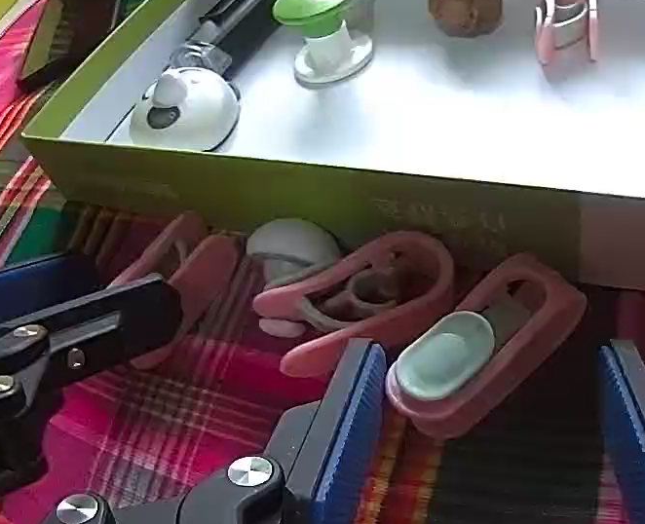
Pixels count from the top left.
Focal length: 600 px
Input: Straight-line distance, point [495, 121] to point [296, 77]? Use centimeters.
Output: 8.9 centimetres
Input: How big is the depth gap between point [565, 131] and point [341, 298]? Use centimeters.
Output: 2.3 centimetres
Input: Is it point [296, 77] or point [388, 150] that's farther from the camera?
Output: Point [296, 77]
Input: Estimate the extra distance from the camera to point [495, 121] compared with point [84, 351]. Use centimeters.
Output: 5.1 centimetres
